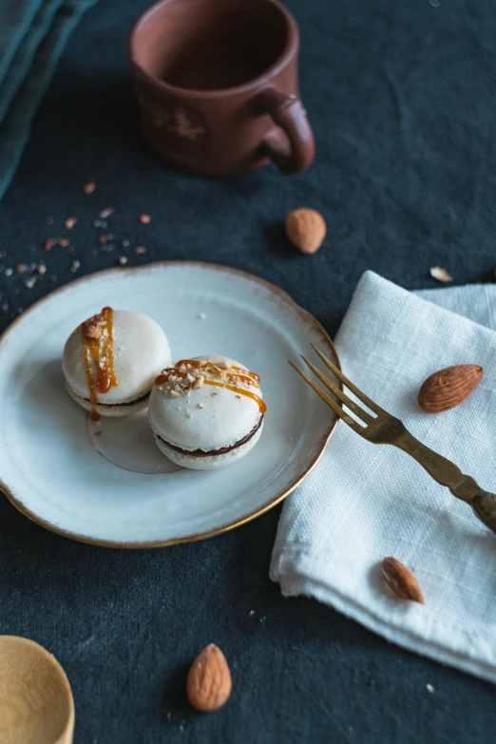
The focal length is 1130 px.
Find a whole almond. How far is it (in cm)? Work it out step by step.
Pixel: (209, 680)
Edges: (205, 712), (213, 643)
Span in pixels = √((213 - 205)² + (712 - 643)²) = 69 px
True span ≈ 2.3 cm
Depth = focal length · true span / span in pixels = 1130 · 2.3 / 69 = 37.7 cm
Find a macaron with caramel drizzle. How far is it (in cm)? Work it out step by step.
Pixel: (206, 411)
Edges: (155, 440), (259, 381)
Span in pixels = √((259 - 155)² + (440 - 381)²) = 120 px
True span ≈ 4.4 cm
Depth = focal length · true span / span in pixels = 1130 · 4.4 / 120 = 41.4 cm
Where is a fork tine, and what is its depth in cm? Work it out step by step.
Pixel: (330, 401)
Edges: (288, 359), (361, 432)
Span in pixels = √((361 - 288)² + (432 - 359)²) = 103 px
True span ≈ 3.8 cm
Depth = focal length · true span / span in pixels = 1130 · 3.8 / 103 = 41.7 cm
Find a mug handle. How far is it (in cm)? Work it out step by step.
Pixel: (292, 128)
Edges: (273, 87), (299, 170)
Span in pixels = √((299 - 273)² + (170 - 87)²) = 87 px
True span ≈ 3.8 cm
Depth = focal length · true span / span in pixels = 1130 · 3.8 / 87 = 49.4 cm
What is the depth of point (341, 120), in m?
0.563
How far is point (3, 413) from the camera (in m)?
0.442
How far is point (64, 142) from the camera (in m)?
0.561
